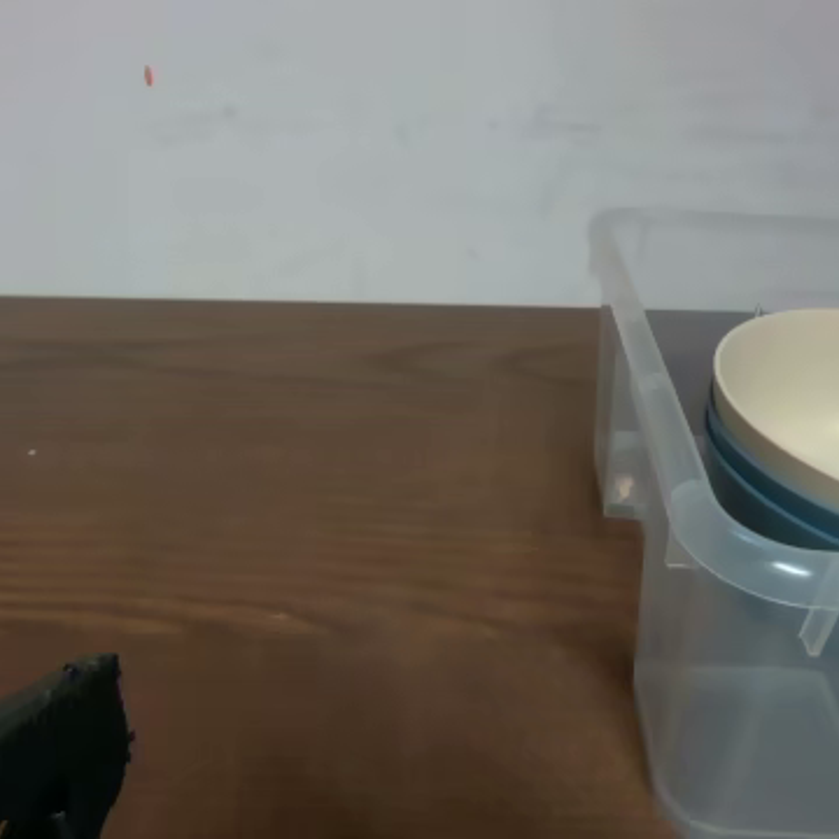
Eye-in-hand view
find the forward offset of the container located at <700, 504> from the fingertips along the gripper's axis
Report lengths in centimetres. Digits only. 9
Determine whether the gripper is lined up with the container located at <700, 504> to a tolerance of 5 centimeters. No.
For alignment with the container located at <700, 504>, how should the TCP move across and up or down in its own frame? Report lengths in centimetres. right 6, down 3
